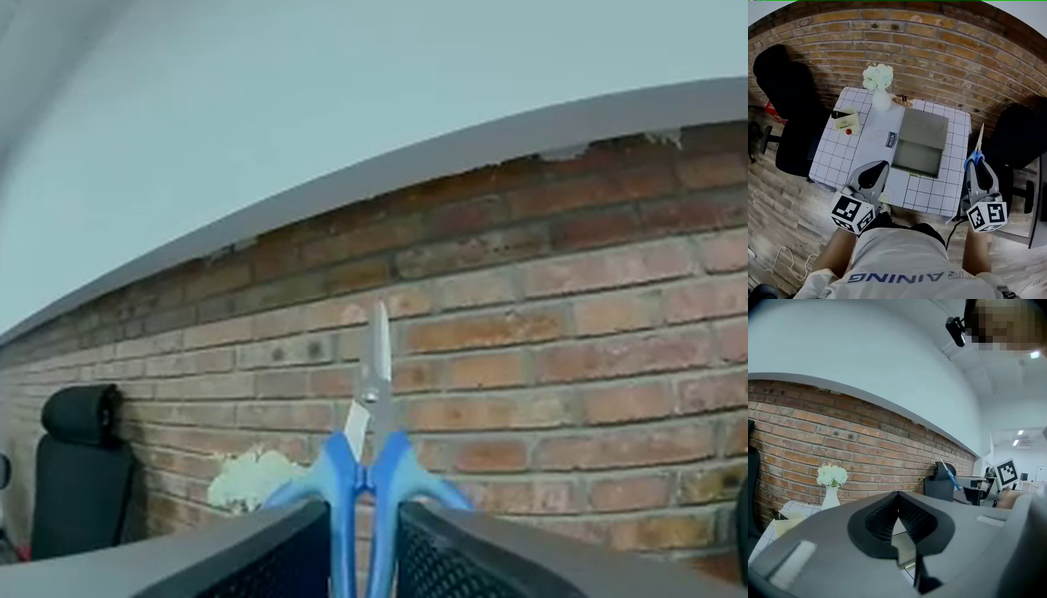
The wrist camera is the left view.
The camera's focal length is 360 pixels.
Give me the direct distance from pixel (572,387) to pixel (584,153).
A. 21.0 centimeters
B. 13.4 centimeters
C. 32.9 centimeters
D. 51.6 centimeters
C.
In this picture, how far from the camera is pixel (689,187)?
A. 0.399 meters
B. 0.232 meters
A.
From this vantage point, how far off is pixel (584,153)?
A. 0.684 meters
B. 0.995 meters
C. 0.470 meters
C.
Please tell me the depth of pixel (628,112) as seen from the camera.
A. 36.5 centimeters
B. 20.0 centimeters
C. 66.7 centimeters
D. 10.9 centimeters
A.
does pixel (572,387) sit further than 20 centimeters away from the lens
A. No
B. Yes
B.
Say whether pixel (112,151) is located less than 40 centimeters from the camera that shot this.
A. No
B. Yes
A.
